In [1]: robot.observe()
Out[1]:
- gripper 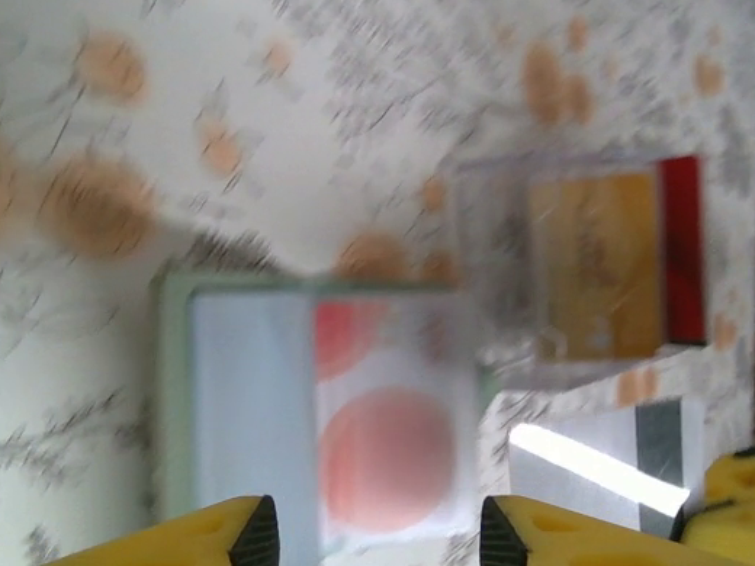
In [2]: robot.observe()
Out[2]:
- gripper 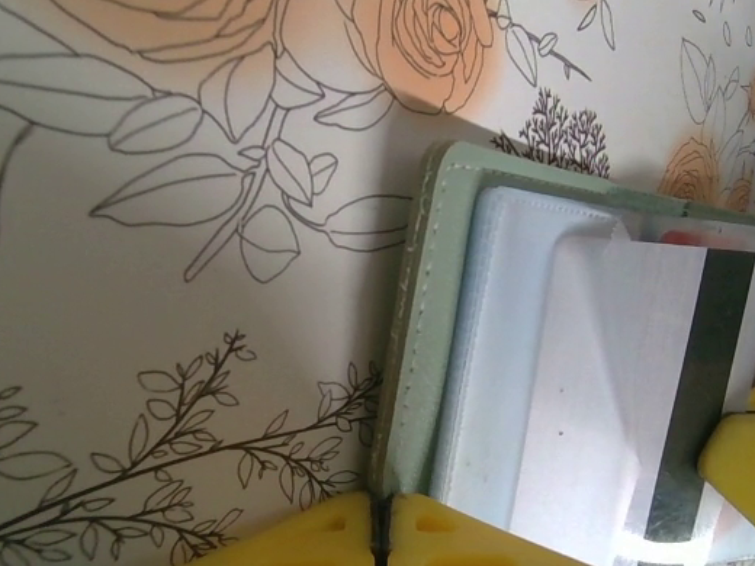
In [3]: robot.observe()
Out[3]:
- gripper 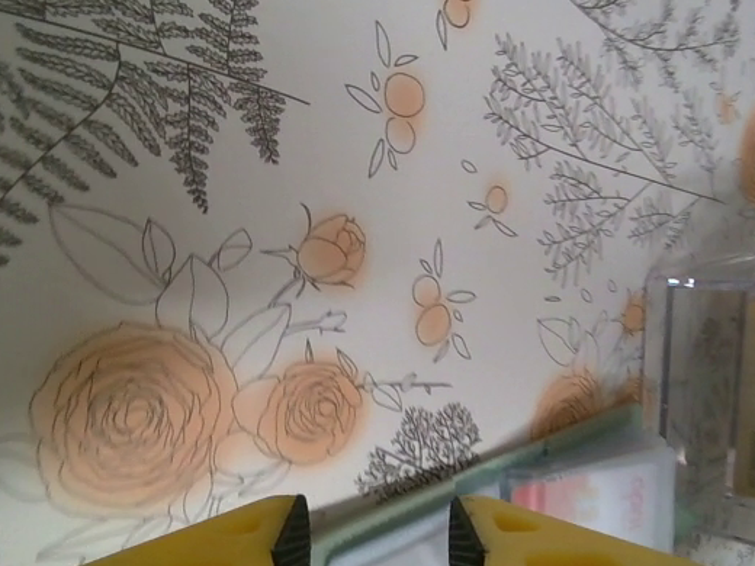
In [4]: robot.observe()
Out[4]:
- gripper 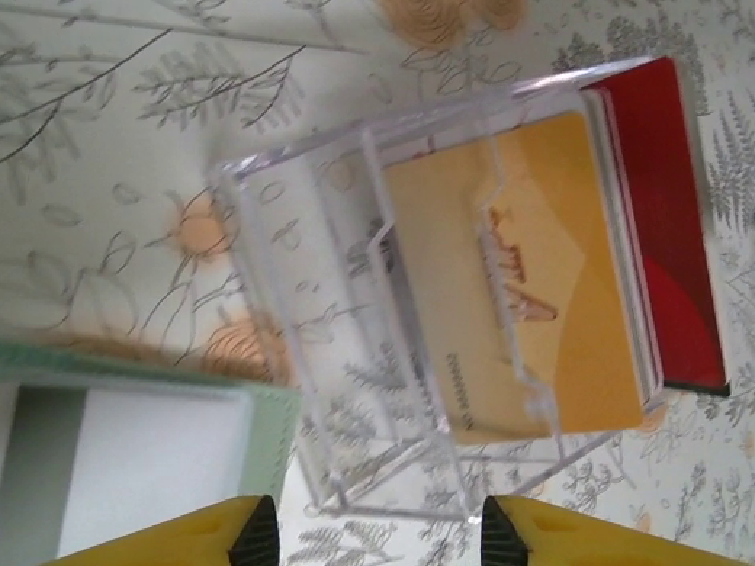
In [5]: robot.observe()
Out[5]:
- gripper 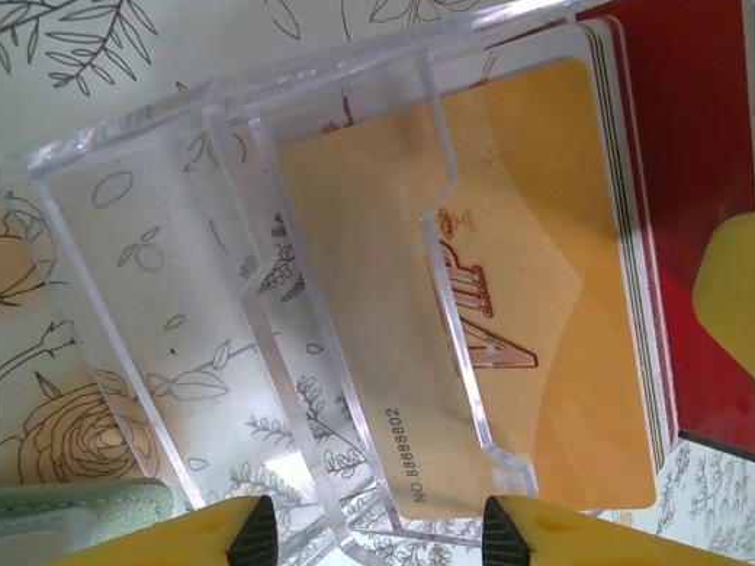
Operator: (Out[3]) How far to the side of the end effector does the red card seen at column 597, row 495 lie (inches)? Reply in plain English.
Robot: Seen from the wrist camera, the red card seen at column 597, row 495 is offset from the fingertips by 2.8 inches right.
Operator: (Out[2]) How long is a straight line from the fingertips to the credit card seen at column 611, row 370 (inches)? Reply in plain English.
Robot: The gap from the gripper tips to the credit card seen at column 611, row 370 is around 2.1 inches.
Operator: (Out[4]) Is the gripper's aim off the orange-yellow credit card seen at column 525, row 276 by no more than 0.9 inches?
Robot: No.
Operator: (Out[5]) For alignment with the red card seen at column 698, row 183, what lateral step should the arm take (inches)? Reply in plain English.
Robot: To be in line with the red card seen at column 698, row 183, the fingertips should slide 2.1 inches right.
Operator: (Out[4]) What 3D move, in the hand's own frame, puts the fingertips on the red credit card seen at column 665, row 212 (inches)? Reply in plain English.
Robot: Getting the fingertips onto the red credit card seen at column 665, row 212 requires moving 2.9 inches right, 1.3 inches up and 2.7 inches forward.
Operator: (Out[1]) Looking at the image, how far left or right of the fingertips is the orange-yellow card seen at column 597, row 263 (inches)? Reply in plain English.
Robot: The lateral move that lines the hand up with the orange-yellow card seen at column 597, row 263 is 4.1 inches right.
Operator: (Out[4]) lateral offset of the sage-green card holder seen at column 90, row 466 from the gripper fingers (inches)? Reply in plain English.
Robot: Laterally, the sage-green card holder seen at column 90, row 466 lies away from the gripper tips by 2.4 inches left.
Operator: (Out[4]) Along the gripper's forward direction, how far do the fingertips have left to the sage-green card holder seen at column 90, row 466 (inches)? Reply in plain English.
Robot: The sage-green card holder seen at column 90, row 466 lies ahead of the gripper tips, along the gripper axis, by 0.9 inches.
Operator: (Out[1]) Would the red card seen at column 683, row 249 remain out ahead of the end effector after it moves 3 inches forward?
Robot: Yes.
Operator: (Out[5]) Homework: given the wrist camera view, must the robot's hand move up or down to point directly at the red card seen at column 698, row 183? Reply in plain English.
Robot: For the jaws to point directly at the red card seen at column 698, row 183, the camera frame direction is up.
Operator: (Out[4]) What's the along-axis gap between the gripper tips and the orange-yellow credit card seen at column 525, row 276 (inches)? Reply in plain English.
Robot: Only counting the approach direction, the orange-yellow credit card seen at column 525, row 276 is forward of the fingertip plane by 2.8 inches.
